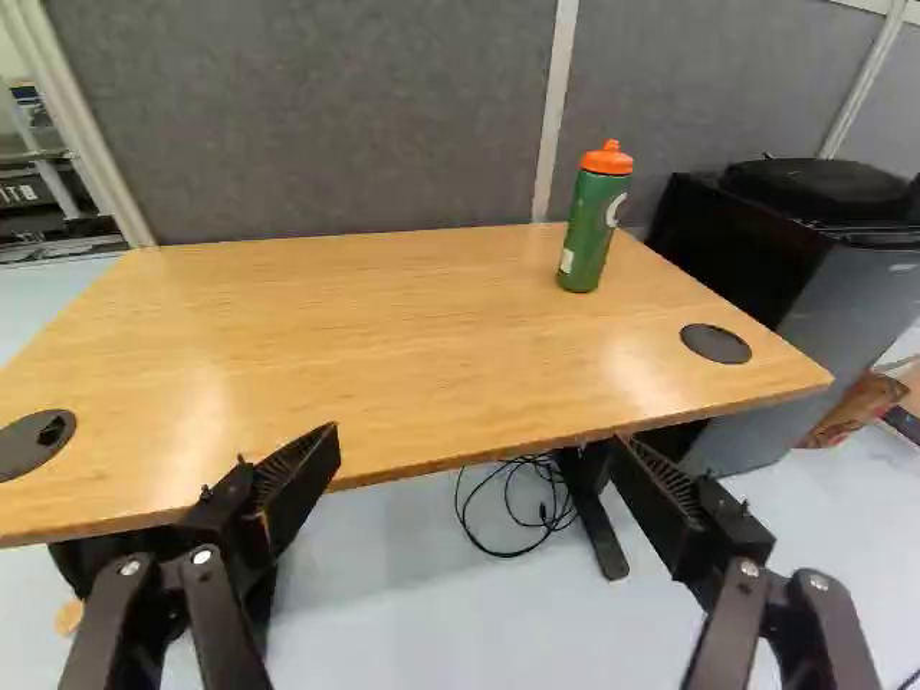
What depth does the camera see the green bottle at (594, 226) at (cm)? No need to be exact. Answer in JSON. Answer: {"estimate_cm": 51}
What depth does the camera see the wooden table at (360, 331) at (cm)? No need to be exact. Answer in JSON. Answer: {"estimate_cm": 49}
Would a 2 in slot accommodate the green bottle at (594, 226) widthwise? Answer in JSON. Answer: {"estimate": false}
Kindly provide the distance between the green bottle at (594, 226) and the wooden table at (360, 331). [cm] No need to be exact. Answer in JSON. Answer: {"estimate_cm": 38}
